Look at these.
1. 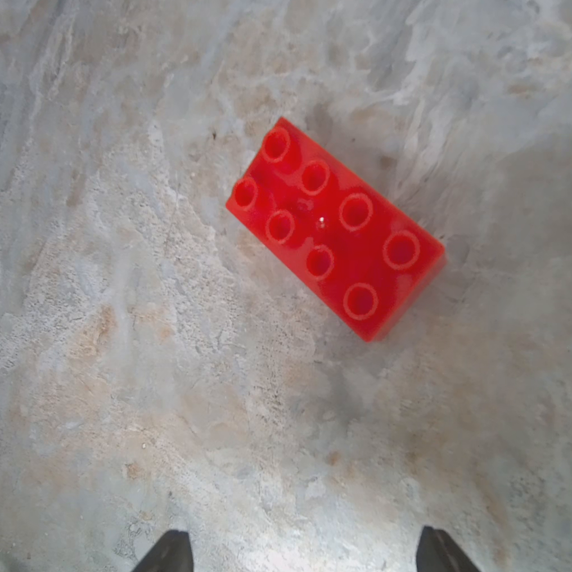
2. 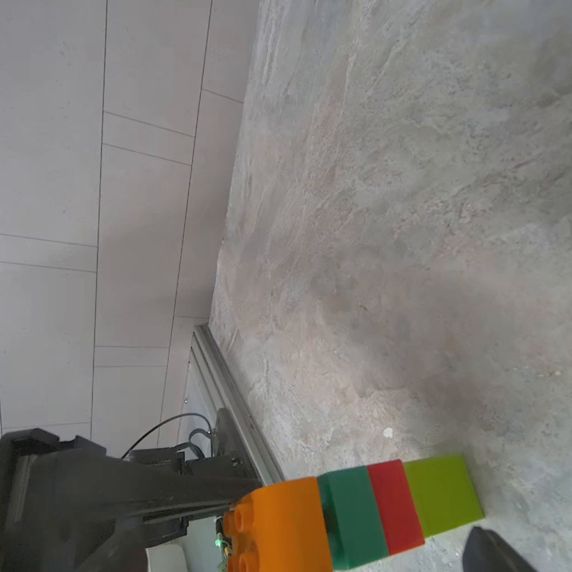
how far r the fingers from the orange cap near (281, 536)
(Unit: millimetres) ~51 mm
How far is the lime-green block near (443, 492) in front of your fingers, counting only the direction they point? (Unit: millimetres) ~70 mm
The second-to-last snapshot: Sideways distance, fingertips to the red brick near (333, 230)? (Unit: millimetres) Right by 8 mm
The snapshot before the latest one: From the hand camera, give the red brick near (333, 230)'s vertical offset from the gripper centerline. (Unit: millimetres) Up by 62 mm
